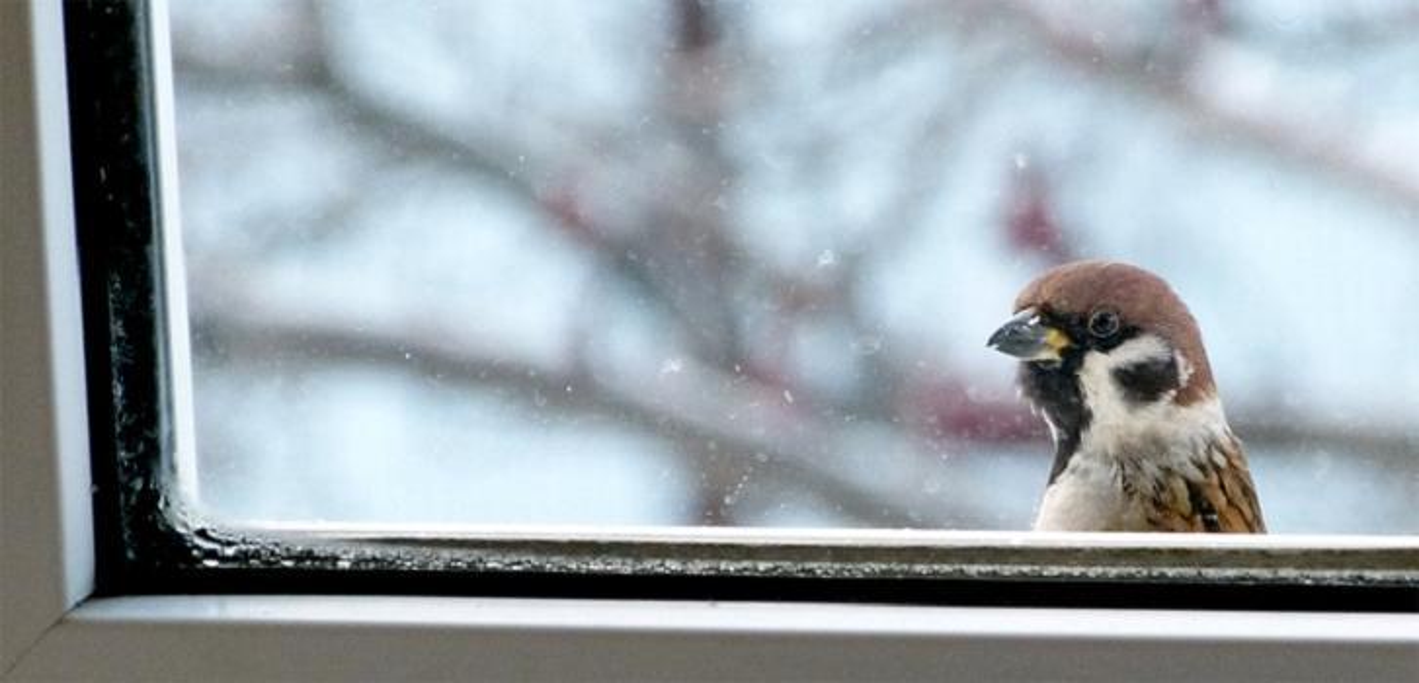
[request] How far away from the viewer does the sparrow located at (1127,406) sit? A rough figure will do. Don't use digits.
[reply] fifteen inches
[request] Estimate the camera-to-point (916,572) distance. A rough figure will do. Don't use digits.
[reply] twelve inches
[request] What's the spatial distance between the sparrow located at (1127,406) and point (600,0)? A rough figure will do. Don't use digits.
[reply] four inches
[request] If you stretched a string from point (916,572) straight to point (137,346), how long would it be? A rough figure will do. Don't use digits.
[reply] four inches
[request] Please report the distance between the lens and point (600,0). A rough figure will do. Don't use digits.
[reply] fourteen inches
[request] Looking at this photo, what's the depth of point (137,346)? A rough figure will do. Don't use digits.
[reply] thirteen inches
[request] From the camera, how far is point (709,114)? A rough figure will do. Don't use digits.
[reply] fourteen inches
